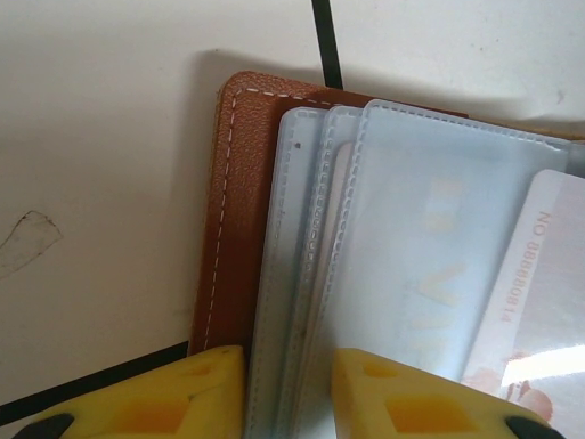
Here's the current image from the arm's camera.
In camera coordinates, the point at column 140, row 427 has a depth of 72mm.
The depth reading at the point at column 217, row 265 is 86mm.
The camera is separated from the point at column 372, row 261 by 91mm.
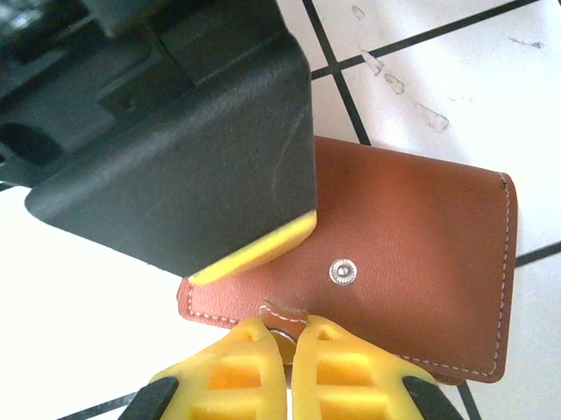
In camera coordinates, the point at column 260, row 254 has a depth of 86mm.
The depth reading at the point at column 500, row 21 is 145mm.
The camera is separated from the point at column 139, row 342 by 136mm.
